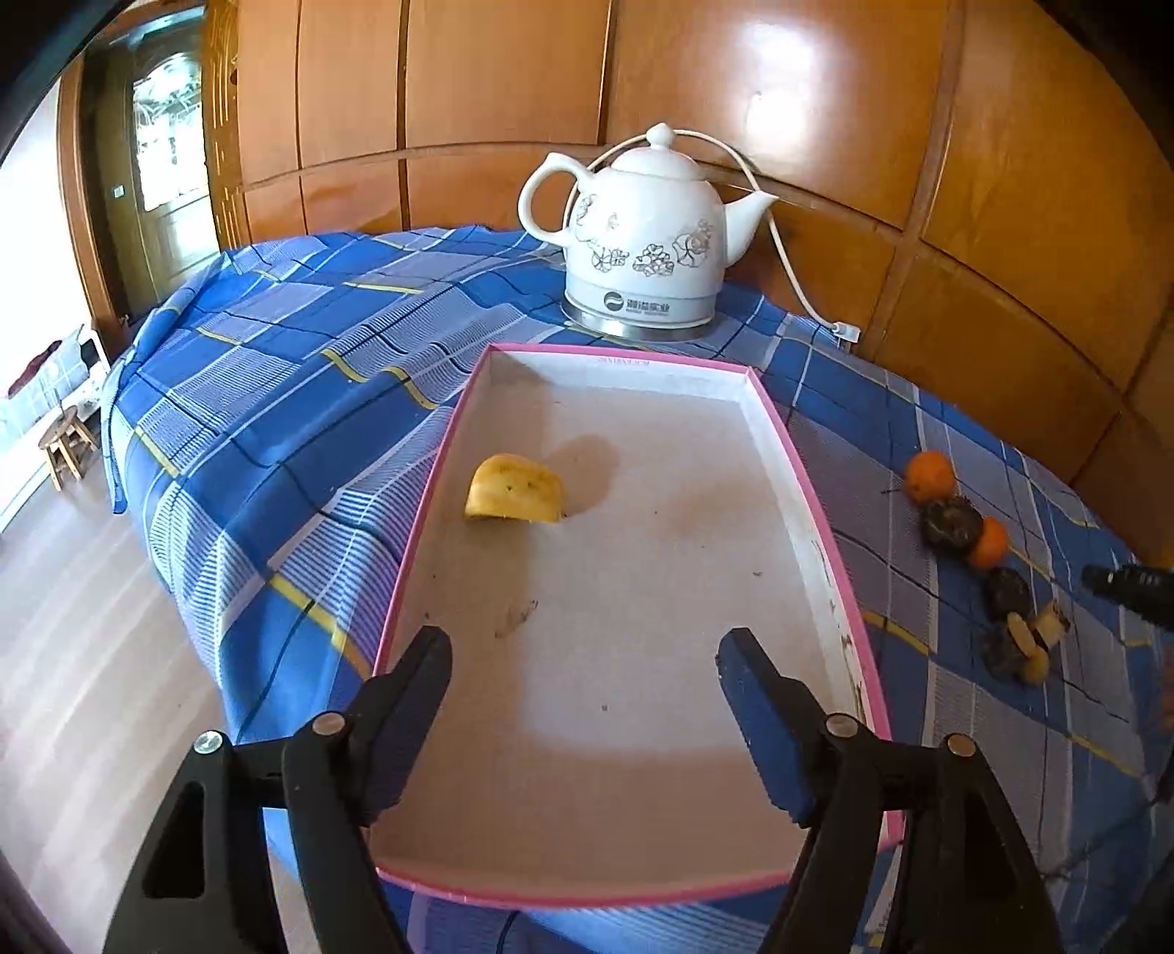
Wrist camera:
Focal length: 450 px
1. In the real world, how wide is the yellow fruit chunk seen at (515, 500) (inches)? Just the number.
1.7
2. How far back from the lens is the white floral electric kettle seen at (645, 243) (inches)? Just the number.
12.2
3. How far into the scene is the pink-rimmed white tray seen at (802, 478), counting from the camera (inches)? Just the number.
8.6
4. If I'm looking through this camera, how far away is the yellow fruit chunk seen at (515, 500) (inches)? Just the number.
7.8
